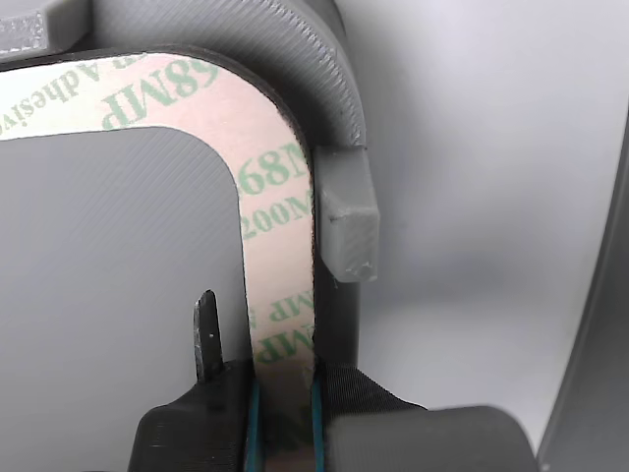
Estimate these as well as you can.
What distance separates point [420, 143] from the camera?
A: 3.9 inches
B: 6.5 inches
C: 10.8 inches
B: 6.5 inches
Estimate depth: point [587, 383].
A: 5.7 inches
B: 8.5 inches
B: 8.5 inches
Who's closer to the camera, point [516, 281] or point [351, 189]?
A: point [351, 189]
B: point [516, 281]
A: point [351, 189]
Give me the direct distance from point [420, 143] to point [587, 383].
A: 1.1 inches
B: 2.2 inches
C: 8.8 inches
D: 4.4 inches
D: 4.4 inches
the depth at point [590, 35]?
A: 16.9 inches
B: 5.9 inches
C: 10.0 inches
B: 5.9 inches
